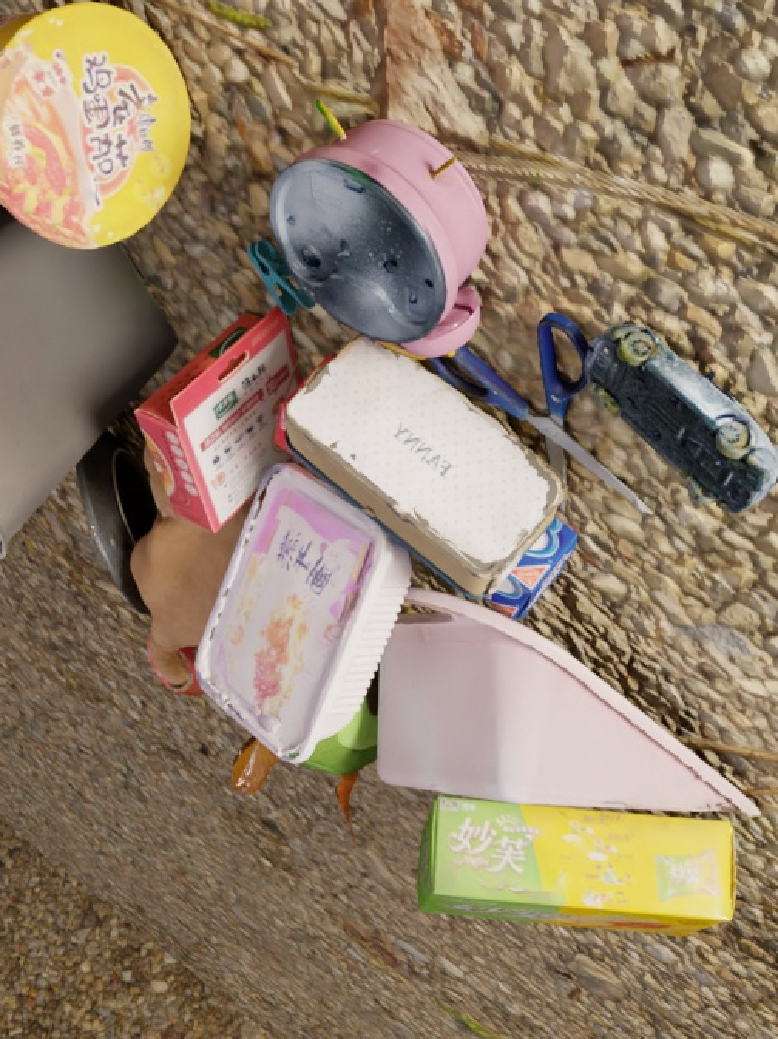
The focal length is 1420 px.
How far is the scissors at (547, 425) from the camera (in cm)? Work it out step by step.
Edge pixels: (427, 359), (652, 514)
Real size across the view ≈ 16.0 cm
Apparent size = √((652 - 427)² + (514 - 359)²) = 273 px
Depth = focal length · real size / apparent size = 1420 · 16.0 / 273 = 83.2 cm
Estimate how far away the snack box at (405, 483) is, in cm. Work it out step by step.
Edge pixels: (287, 403), (552, 580)
Real size across the view ≈ 20.8 cm
Apparent size = √((552 - 287)² + (580 - 403)²) = 319 px
Depth = focal length · real size / apparent size = 1420 · 20.8 / 319 = 92.6 cm
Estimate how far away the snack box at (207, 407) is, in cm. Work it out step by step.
Edge pixels: (154, 477), (295, 352)
Real size across the view ≈ 12.9 cm
Apparent size = √((295 - 154)² + (477 - 352)²) = 188 px
Depth = focal length · real size / apparent size = 1420 · 12.9 / 188 = 97.4 cm
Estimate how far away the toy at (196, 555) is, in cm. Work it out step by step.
Edge pixels: (147, 446), (200, 693)
Real size across the view ≈ 19.5 cm
Apparent size = √((200 - 147)² + (693 - 446)²) = 253 px
Depth = focal length · real size / apparent size = 1420 · 19.5 / 253 = 109.4 cm
